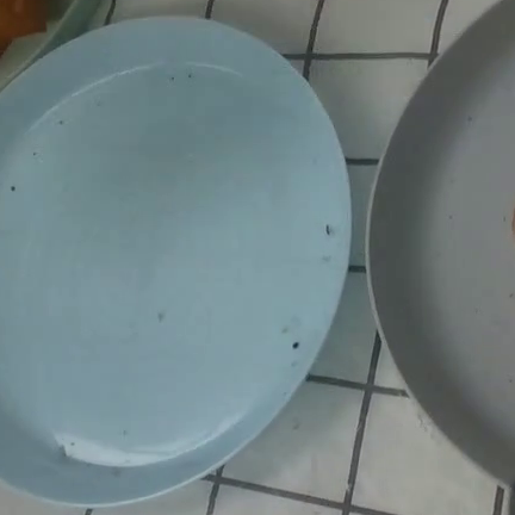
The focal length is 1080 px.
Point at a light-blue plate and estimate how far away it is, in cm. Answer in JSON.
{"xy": [137, 228], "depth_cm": 41.5}
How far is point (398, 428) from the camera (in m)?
0.351
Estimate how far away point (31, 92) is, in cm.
44.1
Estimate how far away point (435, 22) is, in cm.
38.4
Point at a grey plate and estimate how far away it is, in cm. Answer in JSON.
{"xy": [503, 112], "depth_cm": 35.9}
